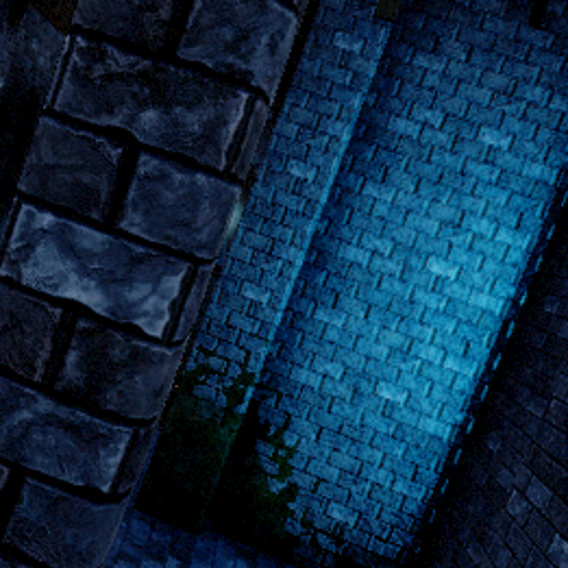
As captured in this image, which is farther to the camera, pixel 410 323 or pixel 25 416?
pixel 410 323

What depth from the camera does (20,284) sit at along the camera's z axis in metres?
1.55

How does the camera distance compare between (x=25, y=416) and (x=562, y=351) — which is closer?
(x=25, y=416)

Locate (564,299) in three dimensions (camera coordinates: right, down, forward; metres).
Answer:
(2.68, 0.12, 7.67)

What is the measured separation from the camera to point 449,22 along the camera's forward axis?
8217mm

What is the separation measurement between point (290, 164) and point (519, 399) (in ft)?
11.1

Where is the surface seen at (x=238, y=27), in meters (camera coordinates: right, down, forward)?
(-0.11, -0.57, 1.52)

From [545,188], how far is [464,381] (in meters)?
2.33

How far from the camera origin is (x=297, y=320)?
8447mm

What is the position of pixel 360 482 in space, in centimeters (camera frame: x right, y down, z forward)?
(80, 229, 864)

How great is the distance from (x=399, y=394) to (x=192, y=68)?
740cm

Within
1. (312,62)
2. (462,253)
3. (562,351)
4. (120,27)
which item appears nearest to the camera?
(120,27)

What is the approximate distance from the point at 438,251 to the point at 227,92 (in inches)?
281

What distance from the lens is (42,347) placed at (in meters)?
1.57

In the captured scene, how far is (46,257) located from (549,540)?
475cm

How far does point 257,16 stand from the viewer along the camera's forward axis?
1530mm

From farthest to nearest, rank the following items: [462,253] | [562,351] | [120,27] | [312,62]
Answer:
[462,253]
[312,62]
[562,351]
[120,27]

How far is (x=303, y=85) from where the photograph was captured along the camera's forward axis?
7.92 metres

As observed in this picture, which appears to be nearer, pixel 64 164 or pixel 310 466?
pixel 64 164

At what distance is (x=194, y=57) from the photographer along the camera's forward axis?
4.99 ft

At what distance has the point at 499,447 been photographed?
7846 mm

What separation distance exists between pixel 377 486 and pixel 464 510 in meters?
0.99

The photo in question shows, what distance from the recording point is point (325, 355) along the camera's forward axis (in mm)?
8499
